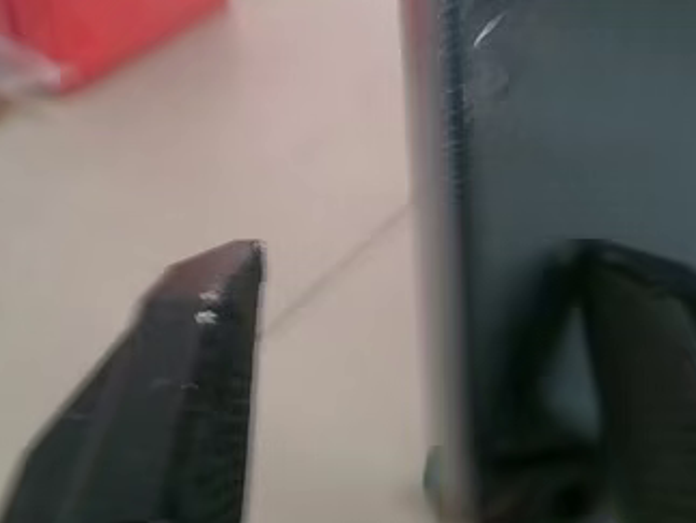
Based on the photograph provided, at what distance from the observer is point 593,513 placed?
9.8cm

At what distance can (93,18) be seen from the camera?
1.638 ft

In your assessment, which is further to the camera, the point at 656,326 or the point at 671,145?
the point at 671,145

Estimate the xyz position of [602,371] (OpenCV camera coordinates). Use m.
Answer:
(0.026, 0.011, 0.089)

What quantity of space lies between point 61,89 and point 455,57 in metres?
0.466

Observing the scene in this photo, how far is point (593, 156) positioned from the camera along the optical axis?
9.6 centimetres

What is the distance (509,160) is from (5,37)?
0.490m

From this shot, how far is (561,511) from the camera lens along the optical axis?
0.099 meters

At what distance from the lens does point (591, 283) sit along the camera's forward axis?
3.55 inches

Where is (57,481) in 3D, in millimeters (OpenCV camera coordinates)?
(-21, 16, 61)

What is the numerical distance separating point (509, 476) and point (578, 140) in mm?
41

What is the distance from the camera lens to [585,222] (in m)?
0.095

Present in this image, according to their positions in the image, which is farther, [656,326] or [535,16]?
[535,16]

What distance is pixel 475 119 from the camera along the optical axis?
0.090m

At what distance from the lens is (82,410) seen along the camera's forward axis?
0.216 ft

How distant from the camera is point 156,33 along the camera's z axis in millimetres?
546

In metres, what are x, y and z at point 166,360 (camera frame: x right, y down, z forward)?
(-0.015, 0.008, 0.069)

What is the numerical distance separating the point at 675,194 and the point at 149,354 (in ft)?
0.206
